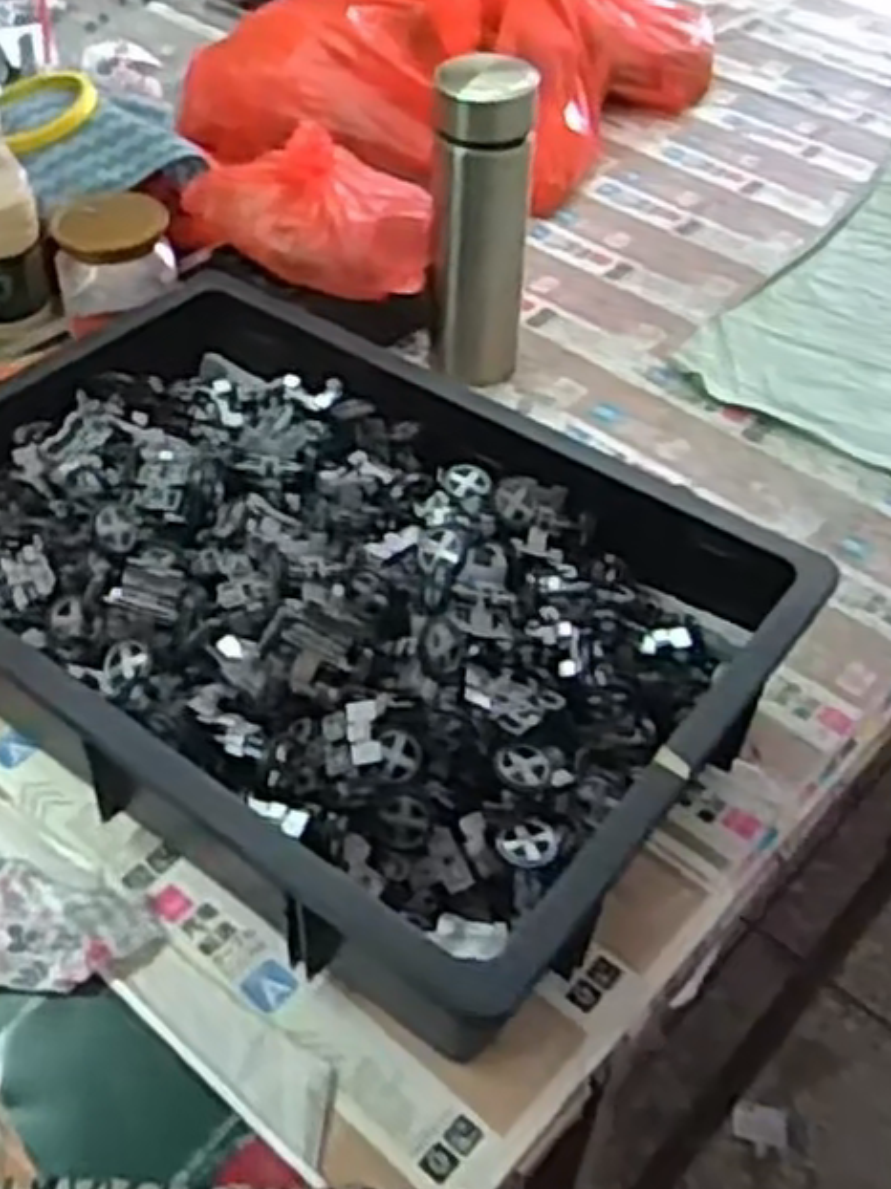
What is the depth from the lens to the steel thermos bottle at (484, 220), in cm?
85.3
